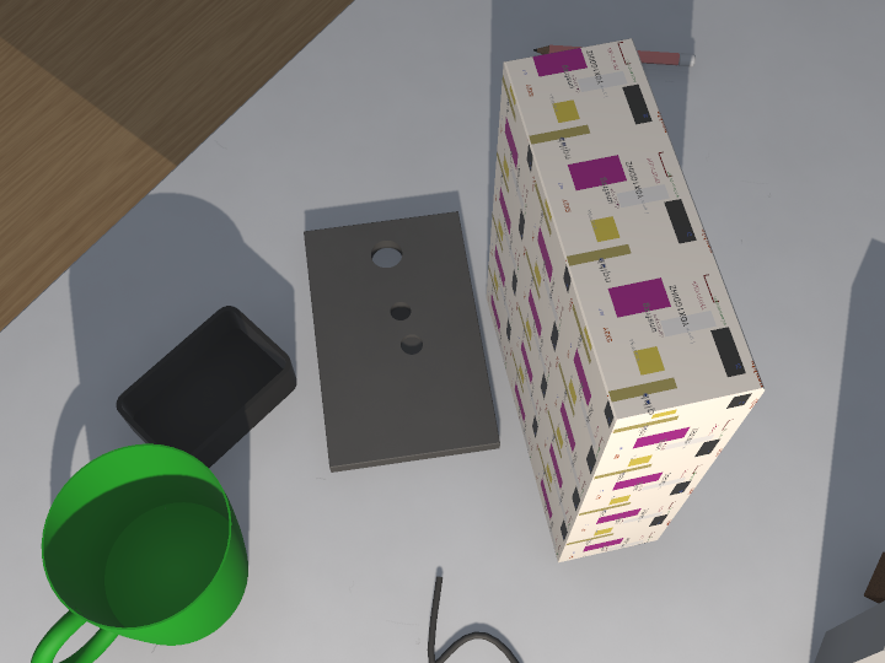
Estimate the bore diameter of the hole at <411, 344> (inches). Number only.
0.5

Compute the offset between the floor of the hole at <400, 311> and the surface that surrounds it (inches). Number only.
0.3

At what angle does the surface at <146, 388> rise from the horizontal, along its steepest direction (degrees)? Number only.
90

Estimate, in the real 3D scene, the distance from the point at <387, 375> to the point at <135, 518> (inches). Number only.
6.5

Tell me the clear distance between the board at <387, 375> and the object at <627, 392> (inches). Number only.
0.3

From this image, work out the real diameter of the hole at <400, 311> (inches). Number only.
0.5

